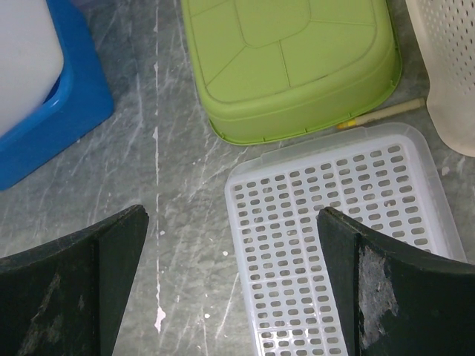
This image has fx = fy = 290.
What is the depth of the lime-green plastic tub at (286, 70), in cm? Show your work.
Physical span ≈ 26.1 cm
Opposite edges: (194, 72), (400, 72)
Span in the image = 400 - 194 = 206 px
Distance from the camera = focal length * physical span / span in the image = 290 * 26.1 / 206 = 36.7 cm
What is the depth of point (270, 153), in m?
0.41
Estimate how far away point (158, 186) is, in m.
0.48
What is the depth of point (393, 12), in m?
0.38
